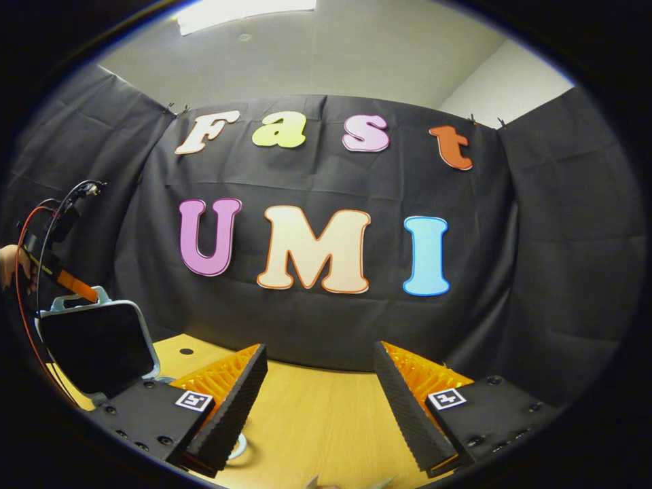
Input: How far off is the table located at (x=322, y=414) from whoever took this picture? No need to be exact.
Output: 407 mm.
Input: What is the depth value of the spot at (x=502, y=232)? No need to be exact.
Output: 702 mm.
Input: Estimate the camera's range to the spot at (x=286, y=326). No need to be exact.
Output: 701 mm.
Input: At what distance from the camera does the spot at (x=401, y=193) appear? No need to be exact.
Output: 774 mm.
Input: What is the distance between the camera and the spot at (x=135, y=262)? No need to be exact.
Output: 729 mm.
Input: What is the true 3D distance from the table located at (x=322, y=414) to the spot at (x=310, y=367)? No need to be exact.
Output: 279 mm.
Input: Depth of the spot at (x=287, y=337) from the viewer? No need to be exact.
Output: 698 mm.
